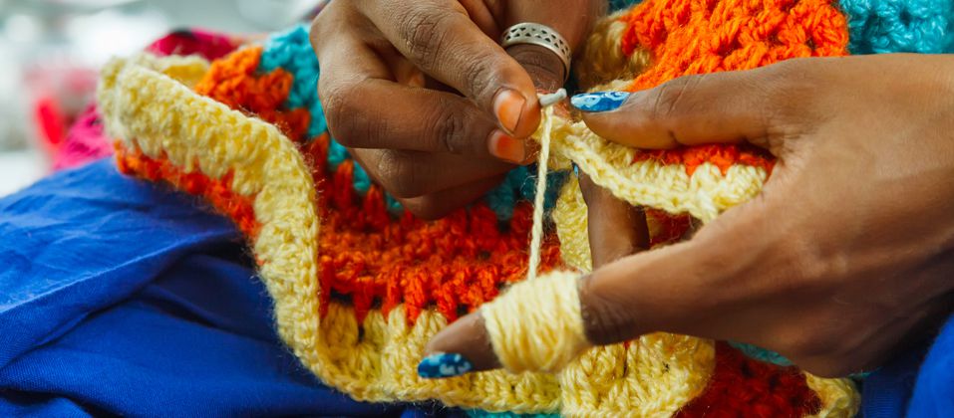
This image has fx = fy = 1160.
[request] How much more remote from the camera is the silver ring at (539,40) than pixel (808,325) in mm? Number only.
[reply] 60
[request] Depth to pixel (436,46), please. Measure in mm. Number only.
[reply] 334
[request] Say the depth of pixel (635,358). Measure in mm. Number only.
[reply] 336
[request] Need depth of pixel (484,228) from the camera. Measure in mm. Number only.
[reply] 382
[request] Could you work out the distance between pixel (436,46) and the silver ring at (539,40) in mm? Number only.
[reply] 35
